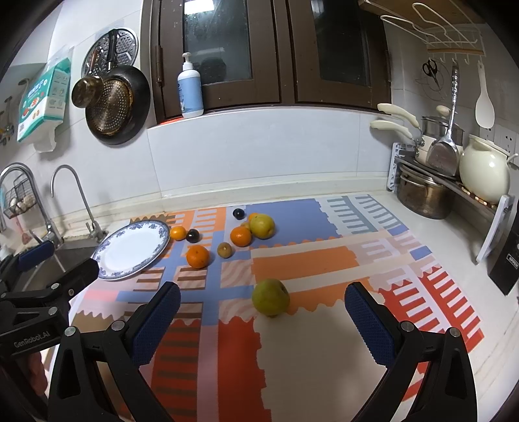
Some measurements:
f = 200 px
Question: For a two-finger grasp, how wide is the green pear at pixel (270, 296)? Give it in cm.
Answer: Approximately 4.7 cm

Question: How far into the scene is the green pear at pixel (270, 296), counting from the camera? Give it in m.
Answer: Approximately 0.232 m

